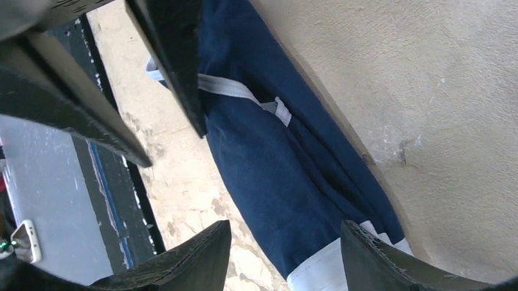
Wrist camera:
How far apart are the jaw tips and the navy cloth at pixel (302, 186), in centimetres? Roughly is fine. about 3 centimeters
